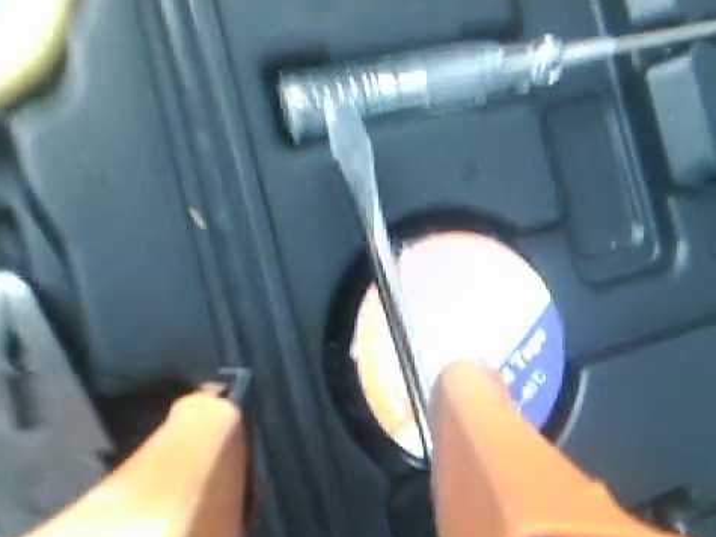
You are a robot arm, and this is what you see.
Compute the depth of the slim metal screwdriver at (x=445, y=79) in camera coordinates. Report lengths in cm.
Approximately 16.3 cm.
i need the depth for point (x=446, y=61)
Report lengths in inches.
6.4 in.
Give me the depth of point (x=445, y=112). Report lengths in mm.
165 mm, roughly.
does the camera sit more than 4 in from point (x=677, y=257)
Yes
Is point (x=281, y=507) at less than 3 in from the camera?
No
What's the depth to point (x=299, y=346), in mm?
Approximately 152 mm.
